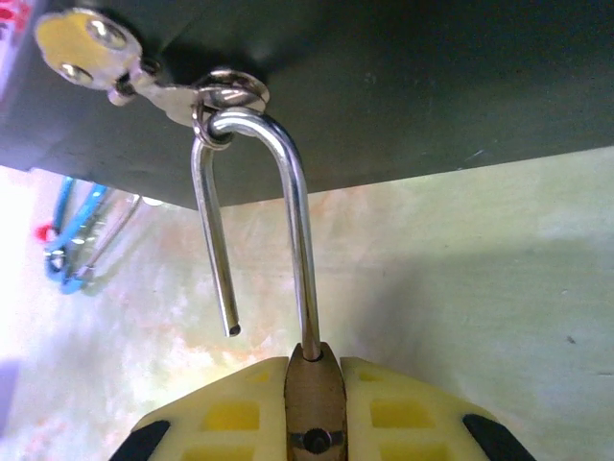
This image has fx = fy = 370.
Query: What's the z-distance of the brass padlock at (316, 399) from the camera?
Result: It's 7.4 cm away.
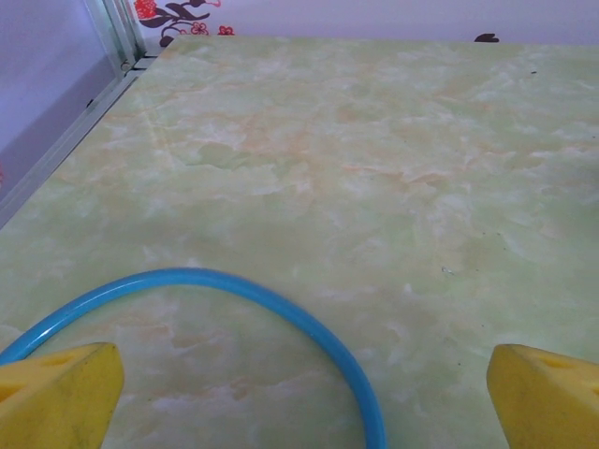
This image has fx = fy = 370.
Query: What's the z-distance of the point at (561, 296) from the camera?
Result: It's 18.2 cm away.
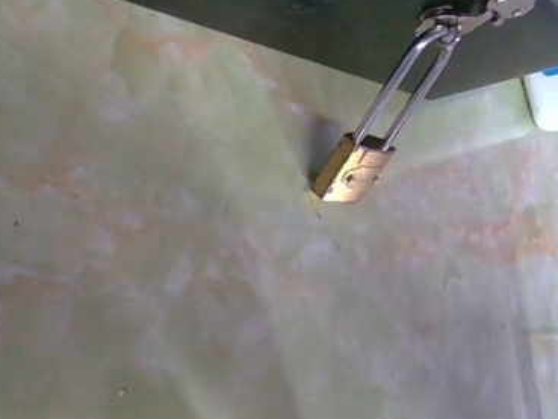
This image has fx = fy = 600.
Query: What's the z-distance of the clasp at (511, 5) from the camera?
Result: It's 20.4 cm away.
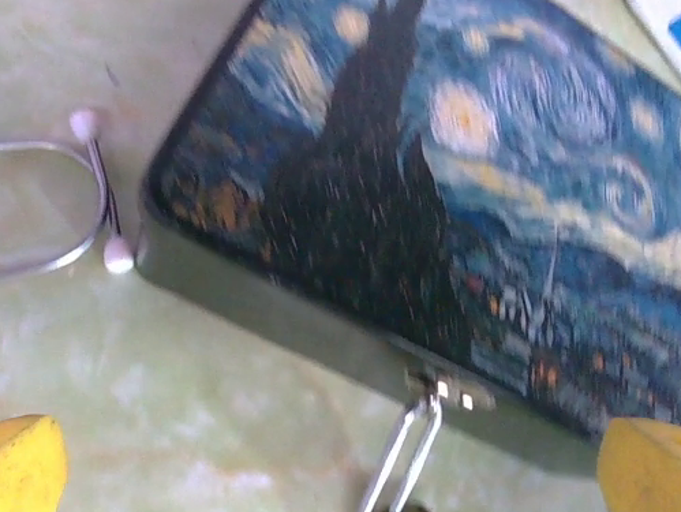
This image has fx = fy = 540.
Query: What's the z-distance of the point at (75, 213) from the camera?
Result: It's 21.7 cm away.
